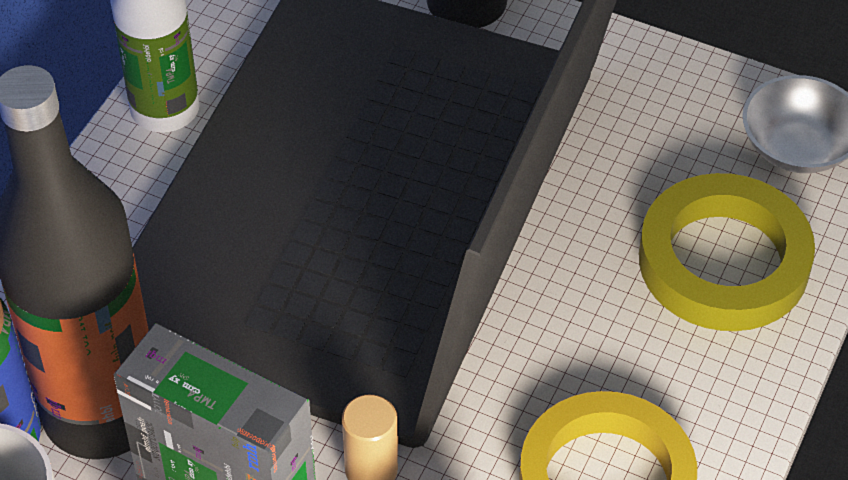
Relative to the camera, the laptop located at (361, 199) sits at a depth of 132 cm.
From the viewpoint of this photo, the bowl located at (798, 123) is 137 cm away.
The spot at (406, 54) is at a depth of 140 cm.
